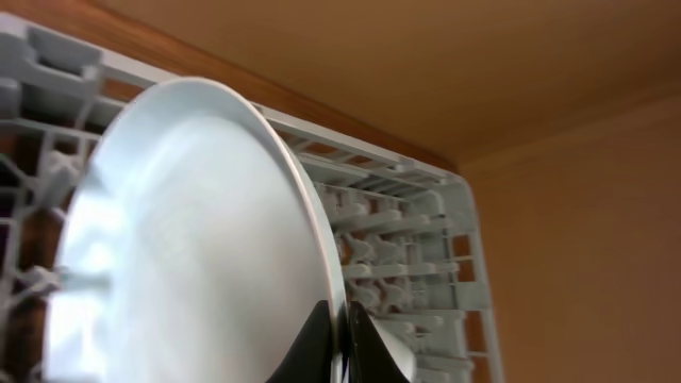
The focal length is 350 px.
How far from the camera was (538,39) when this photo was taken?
14.12 inches

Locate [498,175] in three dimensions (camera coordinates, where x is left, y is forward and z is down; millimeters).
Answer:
(-299, 637, -29)

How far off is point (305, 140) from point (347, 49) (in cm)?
12.6

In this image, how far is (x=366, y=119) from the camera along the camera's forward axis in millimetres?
492

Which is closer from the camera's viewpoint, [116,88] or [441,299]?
[116,88]

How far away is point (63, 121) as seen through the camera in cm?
22.1

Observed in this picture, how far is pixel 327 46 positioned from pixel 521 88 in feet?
0.890

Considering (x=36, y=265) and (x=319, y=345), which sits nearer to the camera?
(x=319, y=345)

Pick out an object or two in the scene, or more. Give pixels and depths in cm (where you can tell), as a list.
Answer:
- dishwasher rack (396, 214): 43.7 cm
- light-blue plate (193, 234)

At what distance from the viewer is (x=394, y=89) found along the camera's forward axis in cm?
42.7

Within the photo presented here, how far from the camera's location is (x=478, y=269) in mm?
433

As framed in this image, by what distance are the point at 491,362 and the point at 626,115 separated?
41.9 centimetres

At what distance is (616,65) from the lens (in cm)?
41.6

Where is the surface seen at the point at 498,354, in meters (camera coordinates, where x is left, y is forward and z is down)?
(-0.192, 0.406, 0.195)

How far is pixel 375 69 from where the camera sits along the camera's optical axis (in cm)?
38.4

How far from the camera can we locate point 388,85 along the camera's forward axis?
41.6cm

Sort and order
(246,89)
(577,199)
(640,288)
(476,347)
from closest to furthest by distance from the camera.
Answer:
(246,89) → (476,347) → (640,288) → (577,199)

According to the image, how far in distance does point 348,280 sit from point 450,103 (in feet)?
0.905
